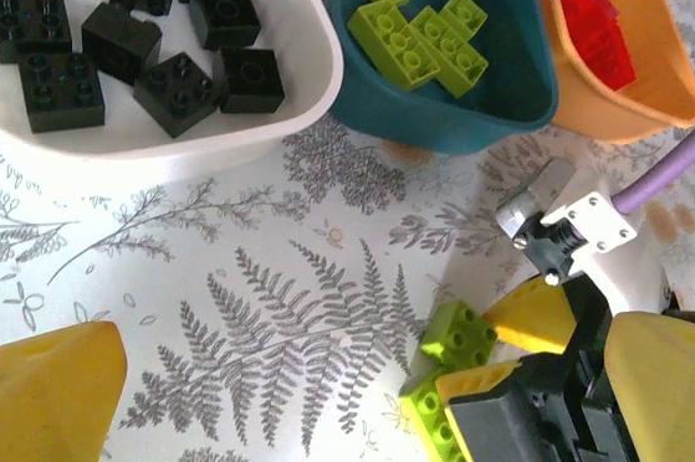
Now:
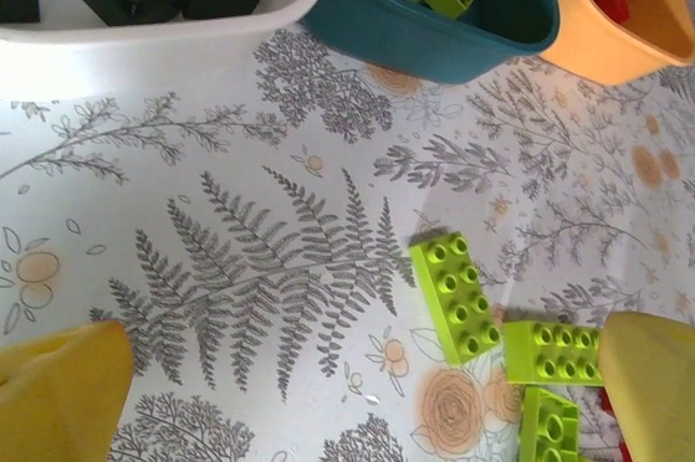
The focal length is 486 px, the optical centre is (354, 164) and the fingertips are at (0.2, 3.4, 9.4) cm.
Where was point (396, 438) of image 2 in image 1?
out of view
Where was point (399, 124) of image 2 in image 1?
[413, 195]
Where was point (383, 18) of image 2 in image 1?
[395, 102]
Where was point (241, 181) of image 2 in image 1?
[270, 255]
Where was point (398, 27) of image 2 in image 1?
[409, 110]
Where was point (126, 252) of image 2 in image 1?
[172, 322]
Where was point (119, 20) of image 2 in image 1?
[168, 121]
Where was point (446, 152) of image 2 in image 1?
[457, 218]
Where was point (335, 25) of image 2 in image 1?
[353, 108]
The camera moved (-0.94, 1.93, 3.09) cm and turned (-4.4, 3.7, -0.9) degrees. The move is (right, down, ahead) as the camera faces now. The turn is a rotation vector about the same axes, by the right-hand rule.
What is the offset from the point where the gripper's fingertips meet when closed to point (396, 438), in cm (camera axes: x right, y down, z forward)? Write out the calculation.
Match in image 1: out of view, so can't triangulate
Estimated depth ≈ 21.9 cm
Right of the camera ≈ 1.9 cm
Down from the camera ≈ 12.5 cm
Offset = (right, down, depth) − fingertips = (1.9, 12.5, 21.9) − (0.2, 3.4, 9.4) = (1.7, 9.1, 12.5) cm
Would closing now pinch that exact spot? no
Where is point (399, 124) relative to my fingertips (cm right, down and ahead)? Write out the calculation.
Match in image 1: (413, 195)
Lens distortion: small
With the camera's turn undone = (413, 195) rotated by (4.4, -3.7, 0.9) degrees = (381, 158)
Shift in y = 158 − 124 = 34 px
Pixels from centre = 158 − 164 = -6 px
Depth = (focal length × move down − pixels from centre × move ahead) / shift = (486 × 1.93 − (-6) × 3.09) / 34 = (937.98 − (-18.54)) / 34 = 956.52 / 34 = 28.1 cm
Right of the camera = (x − centre x) × depth / focal length = (399 − 354) × 28.1 / 486 = 2.6 cm
Down from the camera = (y − centre y) × depth / focal length = (124 − 164) × 28.1 / 486 = -2.3 cm
Offset = (right, down, depth) − fingertips = (2.6, -2.3, 28.1) − (0.2, 3.4, 9.4) = (2.4, -5.7, 18.7) cm
Would closing now pinch that exact spot? no
